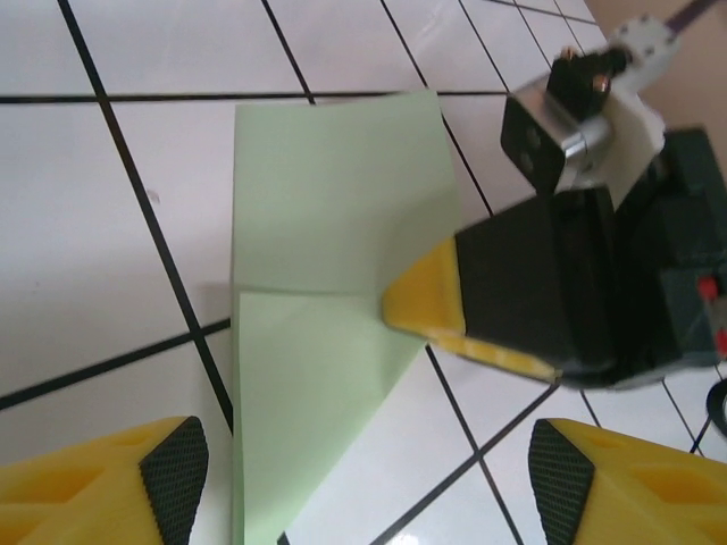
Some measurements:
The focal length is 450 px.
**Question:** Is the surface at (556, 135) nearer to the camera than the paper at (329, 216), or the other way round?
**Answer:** The surface at (556, 135)

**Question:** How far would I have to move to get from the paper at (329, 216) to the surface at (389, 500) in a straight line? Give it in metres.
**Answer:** 0.127m

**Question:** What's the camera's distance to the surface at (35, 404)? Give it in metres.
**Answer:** 0.131m

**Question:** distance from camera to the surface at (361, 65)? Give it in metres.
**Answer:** 0.270m

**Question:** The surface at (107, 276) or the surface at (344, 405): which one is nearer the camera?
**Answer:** The surface at (107, 276)

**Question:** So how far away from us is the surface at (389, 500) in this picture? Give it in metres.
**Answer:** 0.180m

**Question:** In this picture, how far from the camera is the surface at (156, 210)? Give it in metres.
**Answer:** 0.170m

